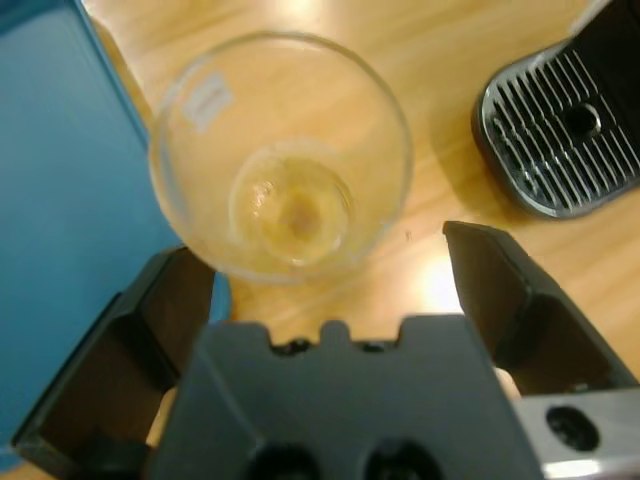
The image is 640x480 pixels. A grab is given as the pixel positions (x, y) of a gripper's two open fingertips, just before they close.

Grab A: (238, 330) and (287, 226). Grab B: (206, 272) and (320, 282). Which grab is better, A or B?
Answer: A

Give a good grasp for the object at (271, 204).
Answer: [[146, 67], [293, 126]]

